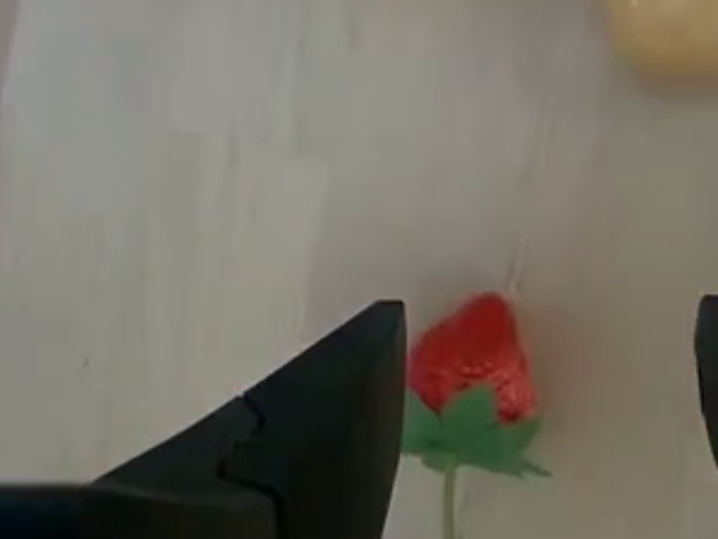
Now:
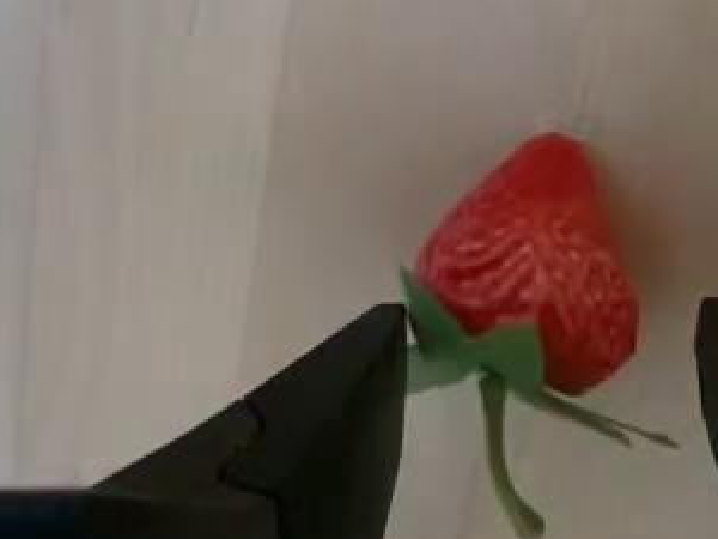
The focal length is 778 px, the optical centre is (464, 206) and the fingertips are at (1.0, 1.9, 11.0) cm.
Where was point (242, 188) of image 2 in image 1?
[284, 331]
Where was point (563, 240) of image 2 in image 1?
[497, 360]
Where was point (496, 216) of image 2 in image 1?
[453, 345]
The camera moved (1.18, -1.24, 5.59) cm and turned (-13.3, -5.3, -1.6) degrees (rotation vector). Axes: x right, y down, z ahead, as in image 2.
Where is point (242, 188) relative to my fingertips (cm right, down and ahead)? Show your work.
Same point in image 1: (284, 331)
Lens distortion: small
With the camera's turn undone = (284, 331) rotated by (13.3, 5.3, 1.6) degrees = (359, 145)
Parallax in x = 359 - 242 = 117 px
Pixels from centre = 359 - 464 = -105 px
Depth = (focal length * move right - pixels from centre * move ahead) / parallax = (778 * 1.18 - (-105) * 5.59) / 117 = (918.04 - (-586.95)) / 117 = 1504.99 / 117 = 12.9 cm
Right of the camera = (x - centre x) * depth / focal length = (242 - 464) * 12.9 / 778 = -3.7 cm
Down from the camera = (y - centre y) * depth / focal length = (188 - 206) * 12.9 / 778 = -0.3 cm
Offset = (right, down, depth) - fingertips = (-3.7, -0.3, 12.9) - (1.0, 1.9, 11.0) = (-4.7, -2.2, 1.9) cm
Would the fingertips close on that exact spot? no
